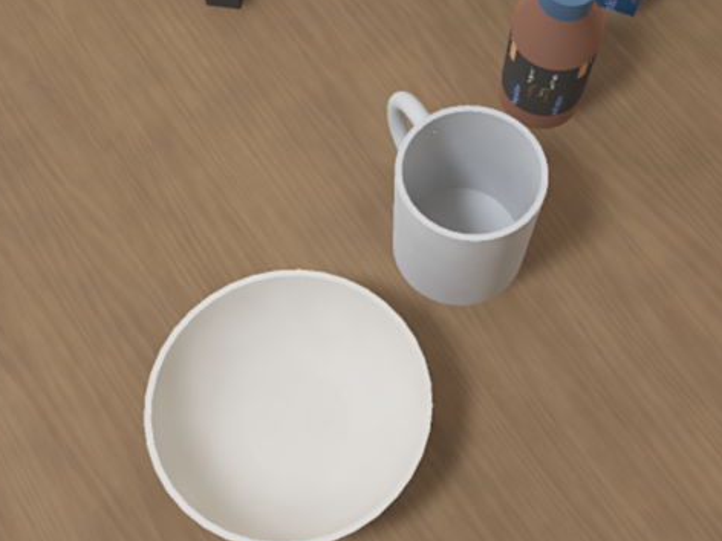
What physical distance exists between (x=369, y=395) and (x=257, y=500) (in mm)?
78

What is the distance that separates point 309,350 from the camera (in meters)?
0.51

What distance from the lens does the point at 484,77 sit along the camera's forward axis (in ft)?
1.93

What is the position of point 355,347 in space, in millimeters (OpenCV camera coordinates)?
(-3, 41, 505)

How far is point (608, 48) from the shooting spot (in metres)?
0.59

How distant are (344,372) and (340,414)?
0.91 inches

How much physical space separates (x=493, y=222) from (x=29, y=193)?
0.27m

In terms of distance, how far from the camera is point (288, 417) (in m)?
0.50

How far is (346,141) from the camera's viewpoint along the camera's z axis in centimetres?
57.1

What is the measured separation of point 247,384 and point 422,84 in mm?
215

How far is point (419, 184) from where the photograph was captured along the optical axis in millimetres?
531

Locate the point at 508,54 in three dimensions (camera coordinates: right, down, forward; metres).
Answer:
(0.084, -0.124, 0.538)

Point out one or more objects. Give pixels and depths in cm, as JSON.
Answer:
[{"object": "bottle", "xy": [552, 46], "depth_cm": 50.2}, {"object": "bowl", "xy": [288, 410], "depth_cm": 50.4}, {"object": "mug", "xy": [462, 194], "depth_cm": 55.1}]

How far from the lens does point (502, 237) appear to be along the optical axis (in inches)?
17.75

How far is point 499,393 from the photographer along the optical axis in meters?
0.51
